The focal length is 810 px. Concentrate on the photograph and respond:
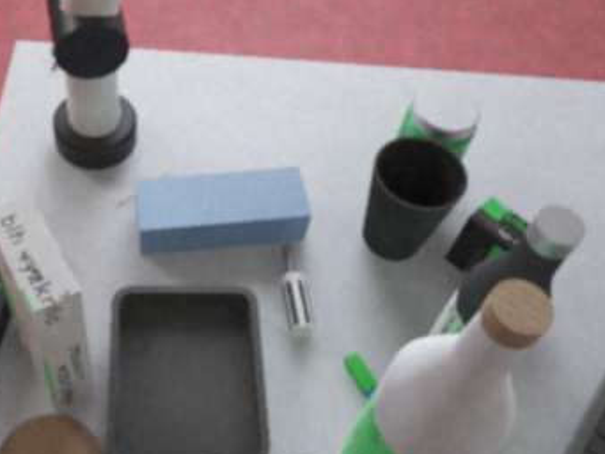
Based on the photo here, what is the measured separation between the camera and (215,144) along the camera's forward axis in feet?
2.73

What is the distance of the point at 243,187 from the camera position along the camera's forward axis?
2.476 ft

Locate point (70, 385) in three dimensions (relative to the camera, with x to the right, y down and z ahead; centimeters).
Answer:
(-18.4, 12.6, 63.0)

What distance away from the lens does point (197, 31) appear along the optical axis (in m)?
1.86

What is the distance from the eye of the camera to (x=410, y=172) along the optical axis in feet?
2.53

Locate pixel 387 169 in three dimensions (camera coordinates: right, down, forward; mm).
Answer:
(74, -53, 761)

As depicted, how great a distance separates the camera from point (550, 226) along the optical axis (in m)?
0.54

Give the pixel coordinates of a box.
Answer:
(41, 298)

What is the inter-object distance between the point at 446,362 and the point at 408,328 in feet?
0.91

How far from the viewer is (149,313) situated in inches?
28.10

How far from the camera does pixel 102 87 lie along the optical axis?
0.72 m

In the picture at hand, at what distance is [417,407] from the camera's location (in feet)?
1.62
